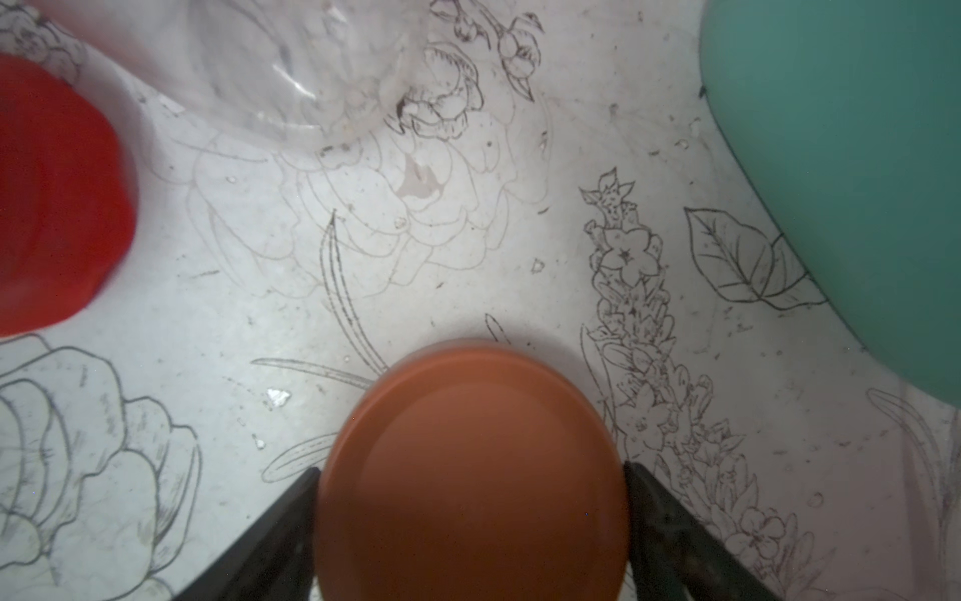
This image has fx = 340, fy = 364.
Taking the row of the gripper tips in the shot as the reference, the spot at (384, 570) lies below it.
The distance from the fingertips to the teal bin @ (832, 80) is 0.13 m.
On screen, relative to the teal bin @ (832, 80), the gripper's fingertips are lower.
